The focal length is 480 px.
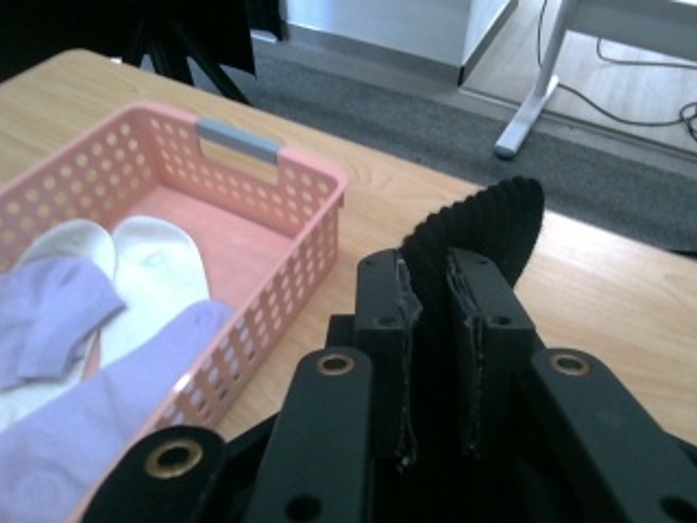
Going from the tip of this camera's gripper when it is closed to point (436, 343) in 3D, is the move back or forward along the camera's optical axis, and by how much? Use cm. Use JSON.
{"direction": "back", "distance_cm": 2.1}

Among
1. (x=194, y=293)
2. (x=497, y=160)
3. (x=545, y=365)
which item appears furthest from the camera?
(x=497, y=160)

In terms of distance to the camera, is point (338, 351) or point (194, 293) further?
point (194, 293)

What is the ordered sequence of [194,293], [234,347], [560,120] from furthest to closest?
[560,120]
[194,293]
[234,347]

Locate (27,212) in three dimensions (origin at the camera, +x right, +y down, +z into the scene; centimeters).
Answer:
(-23.2, -3.6, 35.7)

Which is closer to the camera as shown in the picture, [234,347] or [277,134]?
[234,347]

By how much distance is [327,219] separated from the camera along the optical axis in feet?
1.080

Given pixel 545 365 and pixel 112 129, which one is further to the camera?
pixel 112 129

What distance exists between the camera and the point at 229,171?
1.306ft

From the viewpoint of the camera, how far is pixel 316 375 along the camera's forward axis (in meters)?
0.069

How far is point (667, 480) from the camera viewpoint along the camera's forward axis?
47mm

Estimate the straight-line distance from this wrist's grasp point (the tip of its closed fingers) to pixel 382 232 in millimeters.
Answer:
306

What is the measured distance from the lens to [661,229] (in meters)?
1.208

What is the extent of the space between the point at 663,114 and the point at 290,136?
1553mm

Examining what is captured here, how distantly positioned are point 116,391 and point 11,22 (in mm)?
1299

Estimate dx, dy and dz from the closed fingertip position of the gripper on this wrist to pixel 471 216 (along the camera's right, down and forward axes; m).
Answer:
(0.017, -0.019, 0.015)

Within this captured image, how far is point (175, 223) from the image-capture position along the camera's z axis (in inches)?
16.74

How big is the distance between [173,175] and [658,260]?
435 millimetres

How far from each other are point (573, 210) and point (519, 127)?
1.082 ft

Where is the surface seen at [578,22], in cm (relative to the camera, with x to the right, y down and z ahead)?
(66.7, -69.3, 132.1)

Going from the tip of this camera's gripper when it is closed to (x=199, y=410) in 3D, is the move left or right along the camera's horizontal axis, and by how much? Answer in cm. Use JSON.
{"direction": "left", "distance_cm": 10.4}

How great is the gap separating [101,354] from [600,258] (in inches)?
15.61

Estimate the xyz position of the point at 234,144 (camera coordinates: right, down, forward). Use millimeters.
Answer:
(-89, -91, 376)

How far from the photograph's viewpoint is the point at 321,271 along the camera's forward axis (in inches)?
14.56

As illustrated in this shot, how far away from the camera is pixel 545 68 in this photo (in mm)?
1463

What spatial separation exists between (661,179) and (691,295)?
118.5 cm

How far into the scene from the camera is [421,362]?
0.292 feet
